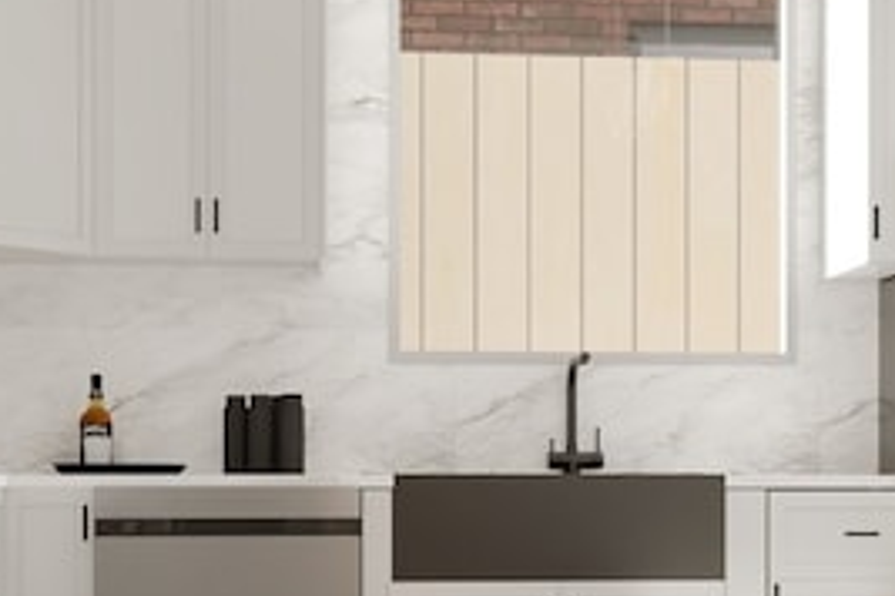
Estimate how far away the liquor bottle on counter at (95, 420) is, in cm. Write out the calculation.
Edge pixels: (95, 371), (95, 469)
Physical size: about 25.3 cm
Size in pixels = 469 - 371 = 98 px
Focal length: about 2060 px
Depth = focal length * physical size / size in pixels = 2060 * 25.3 / 98 = 531.8 cm
